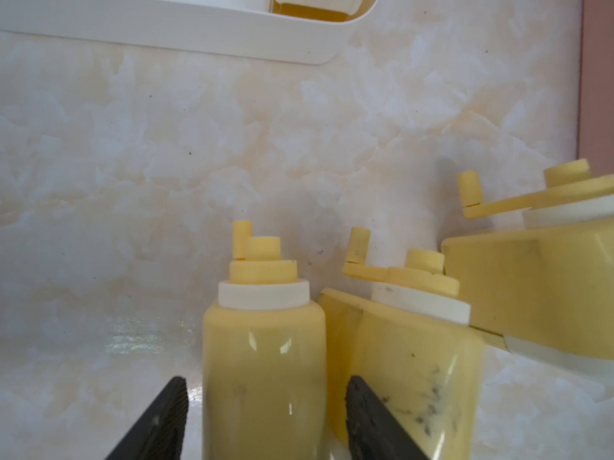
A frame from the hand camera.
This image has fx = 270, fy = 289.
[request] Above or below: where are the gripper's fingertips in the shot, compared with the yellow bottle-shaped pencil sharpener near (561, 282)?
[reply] Below.
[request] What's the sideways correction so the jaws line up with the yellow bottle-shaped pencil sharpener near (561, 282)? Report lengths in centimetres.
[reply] Right by 11.9 centimetres.
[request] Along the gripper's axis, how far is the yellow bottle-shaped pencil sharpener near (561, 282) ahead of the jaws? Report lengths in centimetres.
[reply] Approximately 2.9 centimetres.
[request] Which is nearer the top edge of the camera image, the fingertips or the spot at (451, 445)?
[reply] The fingertips.
